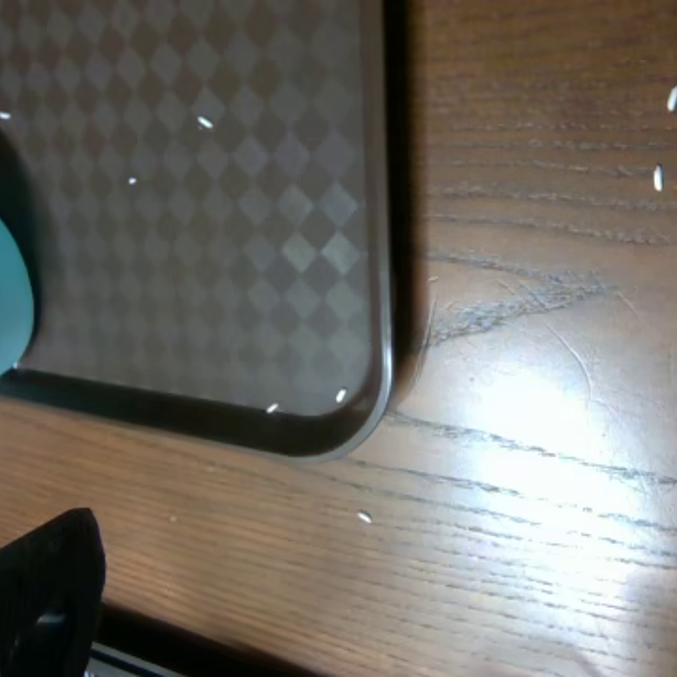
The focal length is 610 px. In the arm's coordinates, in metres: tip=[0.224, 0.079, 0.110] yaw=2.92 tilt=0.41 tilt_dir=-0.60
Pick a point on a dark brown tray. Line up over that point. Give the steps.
Dark brown tray: at (158, 128)
Spot straight below the gripper: (545, 343)
Error right in the picture ≈ -0.154 m
Error up in the picture ≈ 0.072 m
Picture right, in the arm's axes = (cos(yaw), sin(yaw)) = (cos(2.92), sin(2.92)) = (-0.976, 0.220)
Picture up, in the arm's axes = (-sin(yaw), cos(yaw)) = (-0.220, -0.976)
Move = error right × picture right + error up × picture up = -0.154 × (-0.976, 0.220) + 0.072 × (-0.220, -0.976) = (0.134, -0.104) m
Target = tip + move = (0.224, 0.079) + (0.134, -0.104) = (0.358, -0.025) m
Distance to move = √(0.134² + (-0.104)²) = 0.170 m
Already lined up (within 0.02 m)? 0.170 ≥ 0.02, so no
